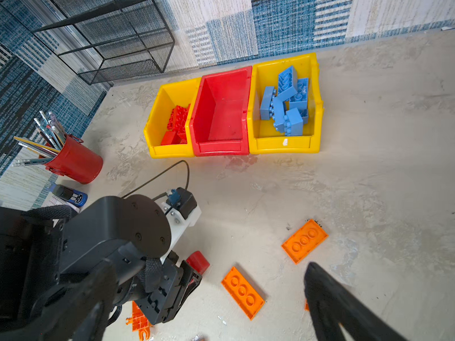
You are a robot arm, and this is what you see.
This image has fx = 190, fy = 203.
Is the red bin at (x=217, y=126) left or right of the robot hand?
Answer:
right
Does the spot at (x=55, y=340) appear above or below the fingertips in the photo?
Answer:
below
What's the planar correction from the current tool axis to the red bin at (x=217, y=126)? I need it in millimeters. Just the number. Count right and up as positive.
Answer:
[16, -36]
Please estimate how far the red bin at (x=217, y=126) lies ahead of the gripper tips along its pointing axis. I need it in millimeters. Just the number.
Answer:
409
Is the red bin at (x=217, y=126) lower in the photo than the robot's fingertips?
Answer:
no
